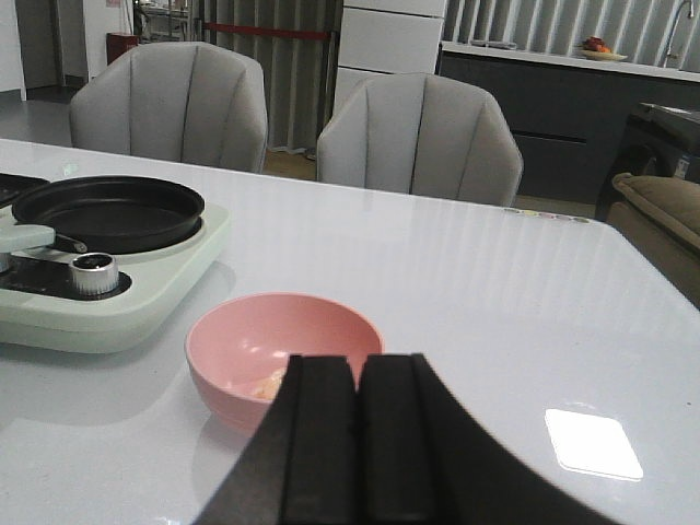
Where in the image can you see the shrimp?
(270,383)

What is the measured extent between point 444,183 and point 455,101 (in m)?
0.198

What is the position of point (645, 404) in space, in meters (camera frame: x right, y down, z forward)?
(0.244, 0.126, 0.443)

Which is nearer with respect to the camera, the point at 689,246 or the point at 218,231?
the point at 218,231

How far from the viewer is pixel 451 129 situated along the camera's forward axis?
1.307 m

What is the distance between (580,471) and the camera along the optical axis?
365mm

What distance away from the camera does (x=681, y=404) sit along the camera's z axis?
448mm

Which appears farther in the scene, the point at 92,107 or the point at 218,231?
the point at 92,107

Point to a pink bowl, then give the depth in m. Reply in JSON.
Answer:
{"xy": [264, 340], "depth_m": 0.411}

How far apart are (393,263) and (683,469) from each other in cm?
35.3

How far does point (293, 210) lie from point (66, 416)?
46.2 centimetres

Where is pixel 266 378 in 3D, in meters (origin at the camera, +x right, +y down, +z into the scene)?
(-0.060, 0.095, 0.398)

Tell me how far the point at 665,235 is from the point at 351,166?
80.8 cm

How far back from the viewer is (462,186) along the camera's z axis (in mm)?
1301

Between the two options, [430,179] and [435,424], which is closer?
[435,424]

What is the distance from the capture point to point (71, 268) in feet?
1.269

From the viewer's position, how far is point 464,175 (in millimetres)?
1299

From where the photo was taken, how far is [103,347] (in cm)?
38.5

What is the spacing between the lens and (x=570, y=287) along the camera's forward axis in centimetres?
64.1
